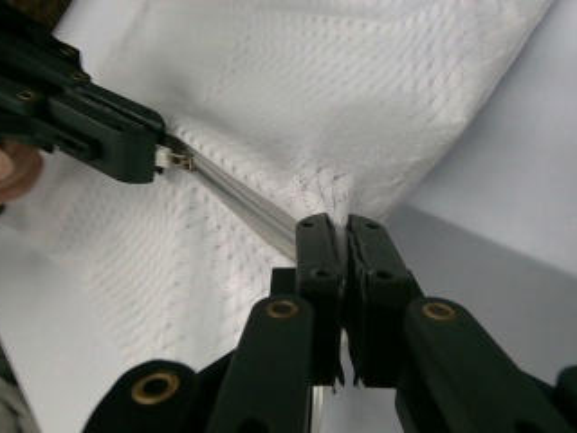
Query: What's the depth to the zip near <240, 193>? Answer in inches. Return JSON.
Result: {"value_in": 6.4}
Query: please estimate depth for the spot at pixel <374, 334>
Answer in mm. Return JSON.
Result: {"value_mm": 72}
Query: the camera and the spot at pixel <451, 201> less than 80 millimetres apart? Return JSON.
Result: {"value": false}
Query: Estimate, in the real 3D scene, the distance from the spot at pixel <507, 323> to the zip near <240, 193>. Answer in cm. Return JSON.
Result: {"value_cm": 10.5}
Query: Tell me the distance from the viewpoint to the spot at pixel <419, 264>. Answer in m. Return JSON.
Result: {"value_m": 0.119}
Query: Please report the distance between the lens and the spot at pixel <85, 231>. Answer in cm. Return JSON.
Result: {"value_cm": 23.7}
